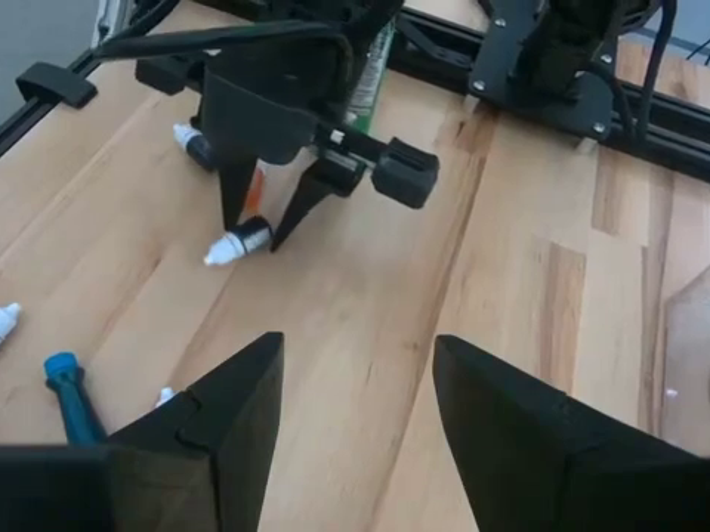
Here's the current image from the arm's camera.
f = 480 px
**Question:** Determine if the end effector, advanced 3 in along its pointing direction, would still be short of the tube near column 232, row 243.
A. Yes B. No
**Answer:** A.

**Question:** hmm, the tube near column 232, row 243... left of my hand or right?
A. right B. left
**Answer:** B.

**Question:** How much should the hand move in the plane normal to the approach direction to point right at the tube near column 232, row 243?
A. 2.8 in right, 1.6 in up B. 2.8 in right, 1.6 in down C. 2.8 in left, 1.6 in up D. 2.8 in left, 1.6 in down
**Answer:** D.

